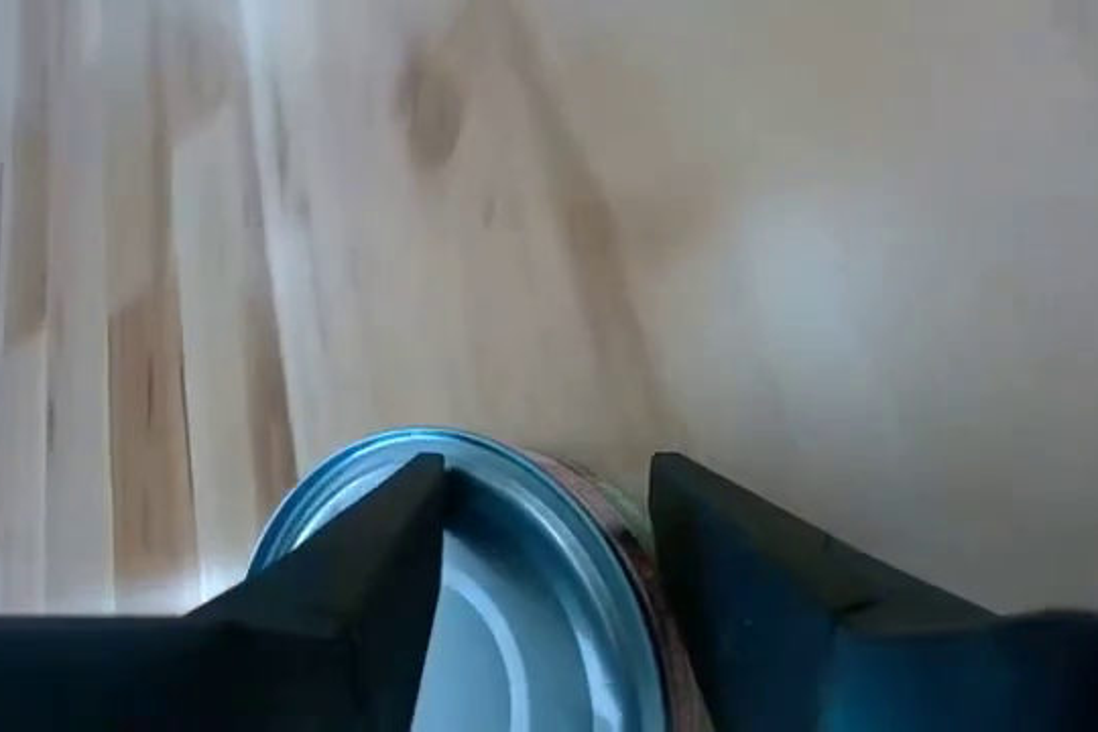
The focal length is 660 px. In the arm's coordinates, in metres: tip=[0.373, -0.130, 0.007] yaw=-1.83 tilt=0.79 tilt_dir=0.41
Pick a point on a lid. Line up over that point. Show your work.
Lid: at (493, 611)
Spot straight below the gripper: (557, 486)
Error right in the image ≈ -0.007 m
Error up in the image ≈ -0.018 m
Image right, in the arm's axes = (cos(yaw), sin(yaw)) = (cos(-1.83), sin(-1.83)) = (-0.256, -0.967)
Image up, in the arm's axes = (-sin(yaw), cos(yaw)) = (0.967, -0.256)
Move = error right · image right + error up · image up = -0.007 · (-0.256, -0.967) + (-0.018) · (0.967, -0.256) = (-0.016, 0.011) m
Target = tip + move = (0.373, -0.130) + (-0.016, 0.011) = (0.357, -0.119) m
Distance to move = √((-0.016)² + 0.011²) = 0.019 m
Lined up to begin with (within 0.02 m)? 0.019 < 0.02, so yes
